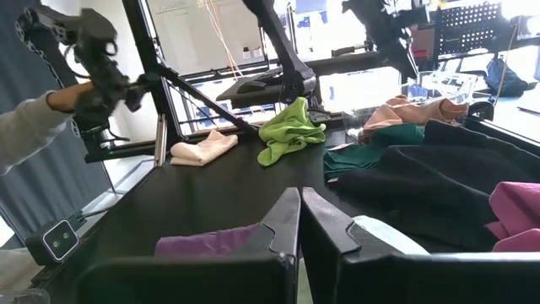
Prompt: How far is the magenta towel at (216, 243) in front of your fingers, counting only the direction they point? Tell me briefly.
Response: About 202 mm along the axis.

Prompt: how far sideways is the magenta towel at (216, 243) from the tool tip
Tell me briefly.
Response: Should be 90 mm left.

